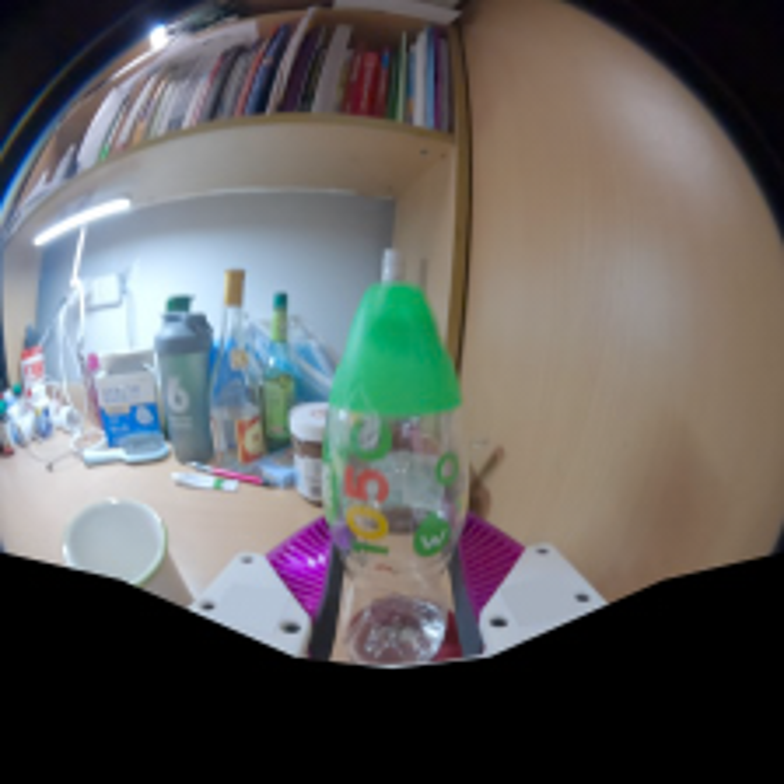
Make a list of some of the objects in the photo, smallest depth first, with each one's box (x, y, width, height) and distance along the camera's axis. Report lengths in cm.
1. gray shaker bottle: [154, 294, 60, 168], 32.4 cm
2. green glass bottle: [262, 294, 36, 158], 42.5 cm

